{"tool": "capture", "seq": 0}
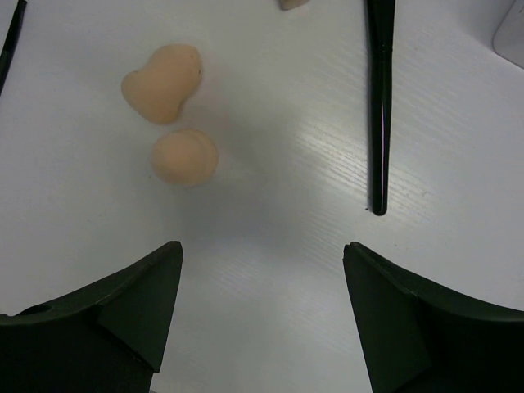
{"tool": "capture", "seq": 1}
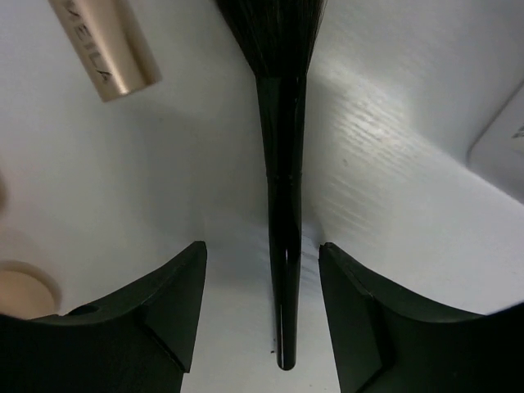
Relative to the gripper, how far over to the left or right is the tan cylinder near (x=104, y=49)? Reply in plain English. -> For the tan cylinder near (x=104, y=49): 2.0 in to the left.
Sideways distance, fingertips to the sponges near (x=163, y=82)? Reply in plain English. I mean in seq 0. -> 2.4 in to the left, more or less.
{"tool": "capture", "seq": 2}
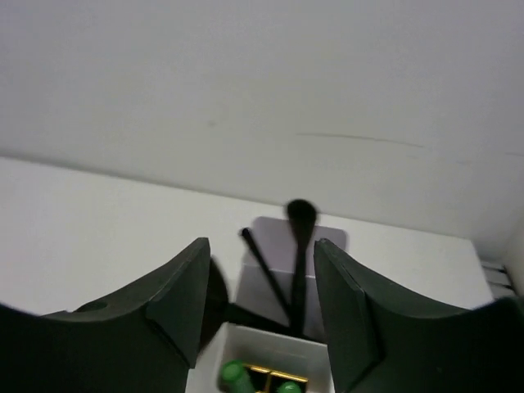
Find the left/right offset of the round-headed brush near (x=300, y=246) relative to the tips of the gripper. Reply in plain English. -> Estimate: 1.2 in to the right.
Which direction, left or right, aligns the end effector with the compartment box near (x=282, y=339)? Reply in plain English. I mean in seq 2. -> Right, judging by the image.
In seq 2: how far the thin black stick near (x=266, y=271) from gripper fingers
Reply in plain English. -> It's 5.9 in.
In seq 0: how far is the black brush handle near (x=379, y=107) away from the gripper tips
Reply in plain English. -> I'd put it at 5.5 in.
